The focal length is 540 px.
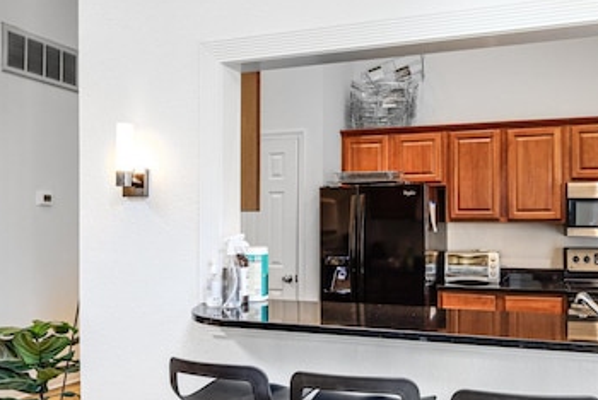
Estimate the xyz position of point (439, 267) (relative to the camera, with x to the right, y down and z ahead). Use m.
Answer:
(1.12, 0.53, 4.16)

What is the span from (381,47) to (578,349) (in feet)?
3.87

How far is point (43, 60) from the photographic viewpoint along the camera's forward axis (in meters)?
4.64

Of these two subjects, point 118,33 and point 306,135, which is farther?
point 306,135

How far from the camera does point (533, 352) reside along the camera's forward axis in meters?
1.60

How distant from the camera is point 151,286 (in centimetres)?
226

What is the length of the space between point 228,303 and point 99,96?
1.03 metres

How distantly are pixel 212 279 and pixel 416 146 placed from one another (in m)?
2.71

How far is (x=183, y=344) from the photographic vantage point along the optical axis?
218cm

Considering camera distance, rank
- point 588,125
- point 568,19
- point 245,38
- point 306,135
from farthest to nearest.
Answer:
point 306,135
point 588,125
point 245,38
point 568,19

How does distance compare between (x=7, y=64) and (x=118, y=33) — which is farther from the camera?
(x=7, y=64)

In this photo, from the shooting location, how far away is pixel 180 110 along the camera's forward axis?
2.24 metres

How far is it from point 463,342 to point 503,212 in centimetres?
285

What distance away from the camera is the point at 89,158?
7.97 ft

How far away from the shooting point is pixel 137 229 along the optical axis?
7.55 feet

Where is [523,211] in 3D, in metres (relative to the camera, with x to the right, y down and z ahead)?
(1.75, 0.09, 4.04)

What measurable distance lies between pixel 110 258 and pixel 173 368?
2.50ft

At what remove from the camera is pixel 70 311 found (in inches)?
188

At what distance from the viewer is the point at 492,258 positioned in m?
4.05

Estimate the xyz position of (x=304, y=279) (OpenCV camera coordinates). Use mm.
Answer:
(65, 675, 4594)

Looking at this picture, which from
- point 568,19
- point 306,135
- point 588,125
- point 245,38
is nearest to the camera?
point 568,19

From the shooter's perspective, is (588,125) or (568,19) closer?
(568,19)

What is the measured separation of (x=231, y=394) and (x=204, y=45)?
4.25 ft
